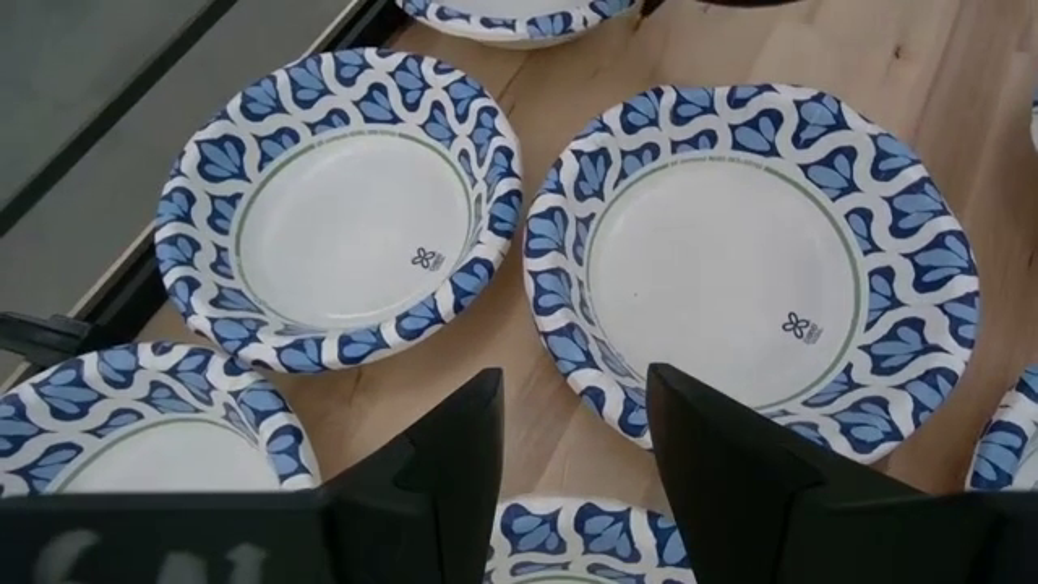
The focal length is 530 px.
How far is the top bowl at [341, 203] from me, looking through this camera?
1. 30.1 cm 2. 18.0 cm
1.
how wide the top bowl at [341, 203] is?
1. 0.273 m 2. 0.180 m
2.
